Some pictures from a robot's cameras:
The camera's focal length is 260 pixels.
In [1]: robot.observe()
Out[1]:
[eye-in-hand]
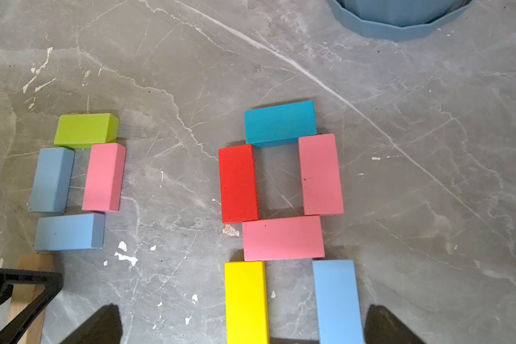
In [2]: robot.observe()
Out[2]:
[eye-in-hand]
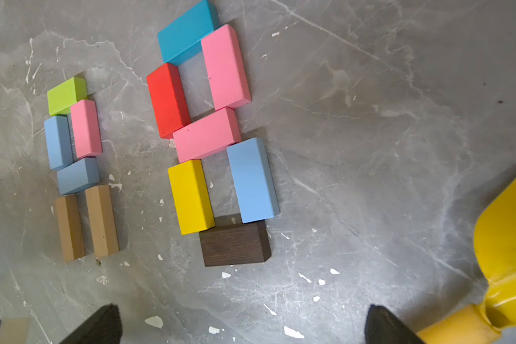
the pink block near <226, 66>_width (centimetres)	3.1
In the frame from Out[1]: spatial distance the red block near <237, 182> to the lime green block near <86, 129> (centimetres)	16.3
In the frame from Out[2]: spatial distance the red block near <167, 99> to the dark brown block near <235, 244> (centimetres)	13.7
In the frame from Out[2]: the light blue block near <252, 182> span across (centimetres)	3.1
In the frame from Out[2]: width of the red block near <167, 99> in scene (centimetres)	3.2
